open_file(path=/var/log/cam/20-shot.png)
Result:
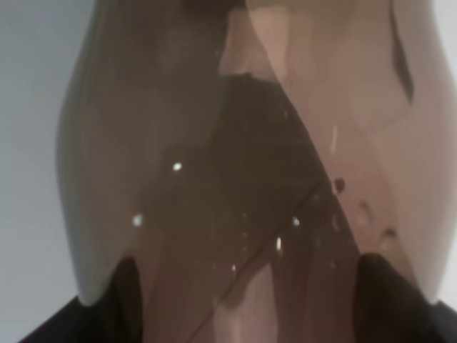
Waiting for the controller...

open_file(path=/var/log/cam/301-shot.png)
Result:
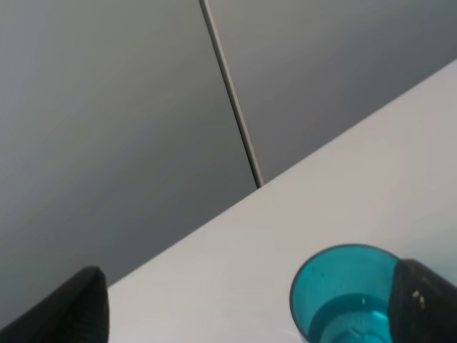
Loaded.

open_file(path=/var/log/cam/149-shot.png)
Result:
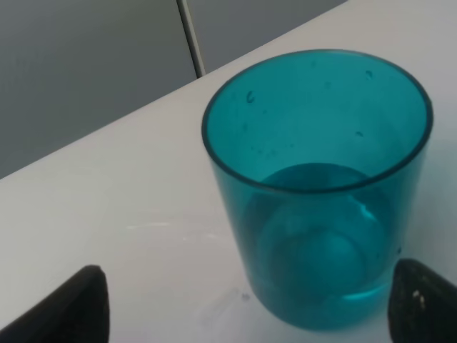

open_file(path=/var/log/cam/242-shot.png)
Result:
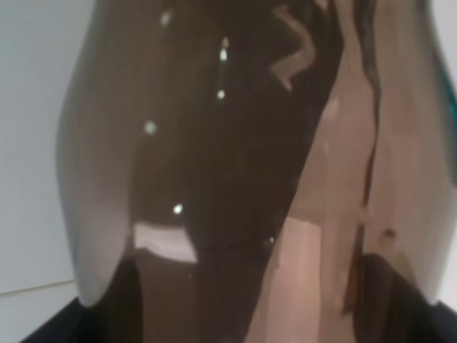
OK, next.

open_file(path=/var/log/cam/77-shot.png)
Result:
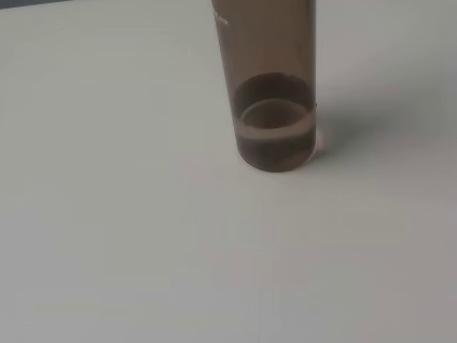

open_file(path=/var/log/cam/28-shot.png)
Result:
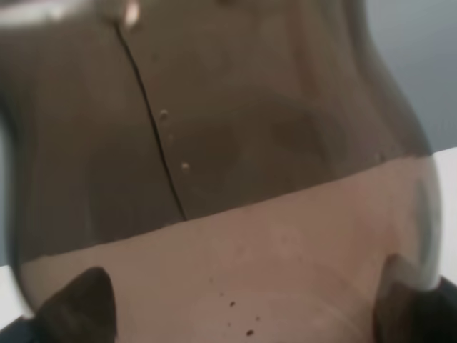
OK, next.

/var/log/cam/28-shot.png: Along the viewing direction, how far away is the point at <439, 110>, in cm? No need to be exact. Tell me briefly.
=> Around 45cm.
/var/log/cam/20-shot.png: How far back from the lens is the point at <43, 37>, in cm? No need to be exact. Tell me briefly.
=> 28cm or so.
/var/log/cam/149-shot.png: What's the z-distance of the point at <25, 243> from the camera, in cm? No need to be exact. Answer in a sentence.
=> I'd say 22cm.
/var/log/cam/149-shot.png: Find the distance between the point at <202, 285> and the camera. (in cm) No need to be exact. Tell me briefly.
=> Somewhere near 19cm.
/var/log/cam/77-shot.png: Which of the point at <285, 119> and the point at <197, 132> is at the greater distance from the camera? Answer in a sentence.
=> The point at <197, 132> is more distant.
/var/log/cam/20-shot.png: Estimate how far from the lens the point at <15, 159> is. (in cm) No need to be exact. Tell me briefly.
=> Approximately 29cm.
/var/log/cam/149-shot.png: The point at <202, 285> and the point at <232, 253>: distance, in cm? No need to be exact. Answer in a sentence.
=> I get 2cm.
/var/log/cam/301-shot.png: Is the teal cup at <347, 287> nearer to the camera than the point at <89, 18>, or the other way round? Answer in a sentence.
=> The teal cup at <347, 287> is closer to the camera.
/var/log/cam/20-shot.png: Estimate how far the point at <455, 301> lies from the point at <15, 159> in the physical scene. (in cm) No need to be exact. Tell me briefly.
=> Best guess: 29cm.
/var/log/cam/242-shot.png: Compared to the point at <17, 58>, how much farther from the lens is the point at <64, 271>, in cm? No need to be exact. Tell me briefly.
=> Just about 11cm.
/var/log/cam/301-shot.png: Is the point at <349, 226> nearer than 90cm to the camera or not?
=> Yes.
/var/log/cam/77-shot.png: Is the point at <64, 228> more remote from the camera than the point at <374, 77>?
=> No.
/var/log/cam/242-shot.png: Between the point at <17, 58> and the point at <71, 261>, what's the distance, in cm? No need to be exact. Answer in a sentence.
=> I get 20cm.
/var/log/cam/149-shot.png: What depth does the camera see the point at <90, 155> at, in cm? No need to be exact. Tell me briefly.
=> Around 27cm.
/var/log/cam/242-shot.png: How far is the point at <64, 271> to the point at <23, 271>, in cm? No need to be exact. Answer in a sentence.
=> That's roughly 4cm.
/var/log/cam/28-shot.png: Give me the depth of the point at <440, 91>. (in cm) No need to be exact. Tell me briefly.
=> Depth: 44cm.
